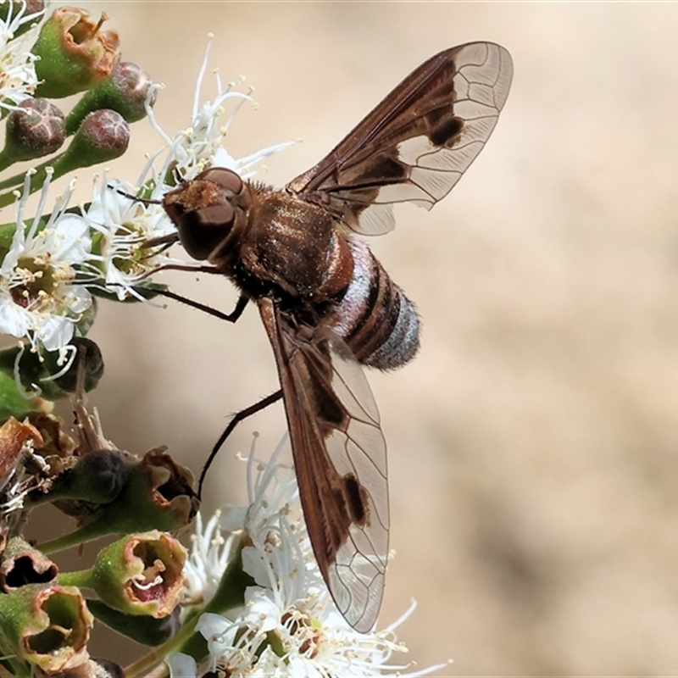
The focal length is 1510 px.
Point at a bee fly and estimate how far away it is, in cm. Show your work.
Position in the image: (345, 292)
Edge pixels: (349, 623), (430, 59)
Size in the image = sqrt((430 - 349)**2 + (623 - 59)**2) = 570 px
Actual size ~ 2.0 cm
Depth = focal length * actual size / size in the image = 1510 * 2.0 / 570 = 5.3 cm
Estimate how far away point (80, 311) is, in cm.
5.1
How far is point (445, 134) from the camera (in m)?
0.059
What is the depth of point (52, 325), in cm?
5.0
